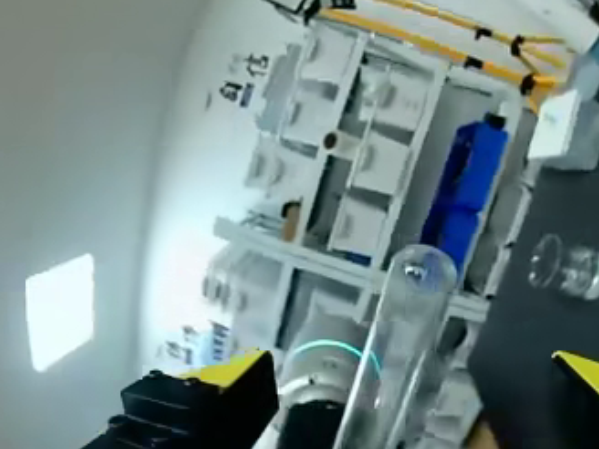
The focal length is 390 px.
From the viewpoint of this photo, the spot at pixel 134,114 is 2.26 m away.
In this photo, of the spot at pixel 293,325 and the spot at pixel 335,265, the more distant one is the spot at pixel 293,325.
From the look of it, the spot at pixel 225,77 is 2.45 m from the camera.
The depth at the spot at pixel 336,8 is 1.95 m.
The distance from the camera to the spot at pixel 499,271 comes out to 1.82 m.
The 3D distance between the spot at pixel 225,77 and the spot at pixel 501,232 comes to 2.02 m.
